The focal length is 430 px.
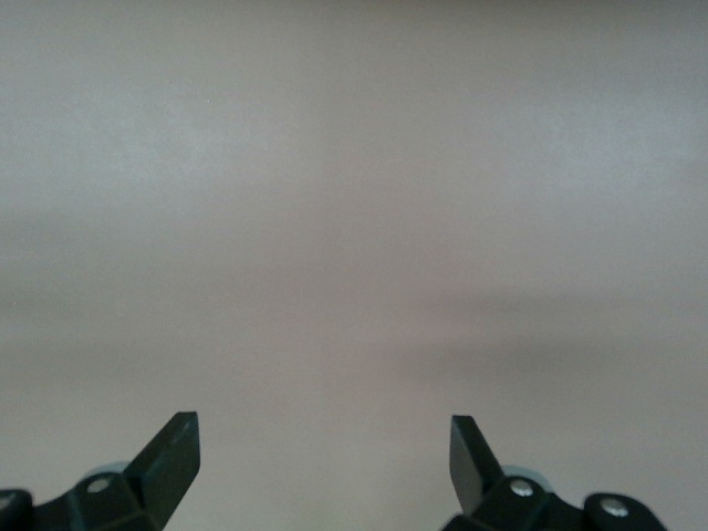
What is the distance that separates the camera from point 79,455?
60.2 centimetres

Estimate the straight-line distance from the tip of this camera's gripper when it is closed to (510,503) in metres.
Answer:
0.08

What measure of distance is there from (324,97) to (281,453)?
1.610 ft

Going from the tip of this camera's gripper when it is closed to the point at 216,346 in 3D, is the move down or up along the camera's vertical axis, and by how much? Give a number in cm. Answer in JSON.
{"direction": "down", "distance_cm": 4.9}

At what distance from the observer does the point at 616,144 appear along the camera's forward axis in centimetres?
55.6

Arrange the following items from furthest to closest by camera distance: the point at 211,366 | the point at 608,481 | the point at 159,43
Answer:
1. the point at 608,481
2. the point at 211,366
3. the point at 159,43

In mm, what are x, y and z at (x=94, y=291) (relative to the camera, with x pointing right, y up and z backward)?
(-349, -32, -566)

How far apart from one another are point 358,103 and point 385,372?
0.36m

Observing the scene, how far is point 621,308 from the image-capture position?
23.37 inches

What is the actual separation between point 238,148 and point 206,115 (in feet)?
0.18

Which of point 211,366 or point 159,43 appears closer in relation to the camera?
point 159,43

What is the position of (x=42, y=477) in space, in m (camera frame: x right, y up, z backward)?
(-0.449, -0.301, -0.607)

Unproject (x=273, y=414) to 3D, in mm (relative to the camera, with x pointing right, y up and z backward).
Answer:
(-117, -208, -603)

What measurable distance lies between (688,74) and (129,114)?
2.332 feet

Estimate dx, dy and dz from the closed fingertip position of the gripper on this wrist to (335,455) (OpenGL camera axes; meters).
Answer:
(-0.020, -0.212, -0.453)

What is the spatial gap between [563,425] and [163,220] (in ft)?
2.06

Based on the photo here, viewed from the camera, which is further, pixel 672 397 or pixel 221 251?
pixel 672 397

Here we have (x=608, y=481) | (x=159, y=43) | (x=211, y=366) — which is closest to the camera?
(x=159, y=43)

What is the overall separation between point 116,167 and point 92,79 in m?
0.11

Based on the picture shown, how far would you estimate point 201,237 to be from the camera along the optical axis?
1.838ft

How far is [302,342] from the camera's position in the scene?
0.59 metres

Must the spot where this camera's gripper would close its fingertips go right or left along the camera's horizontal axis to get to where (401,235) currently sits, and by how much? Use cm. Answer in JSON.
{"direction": "right", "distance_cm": 6.9}

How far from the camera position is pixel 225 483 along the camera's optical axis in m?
0.62

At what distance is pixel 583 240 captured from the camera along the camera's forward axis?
0.58 metres

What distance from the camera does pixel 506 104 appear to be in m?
0.54

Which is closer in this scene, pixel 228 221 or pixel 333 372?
pixel 228 221

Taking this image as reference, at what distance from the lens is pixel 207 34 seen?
518 mm
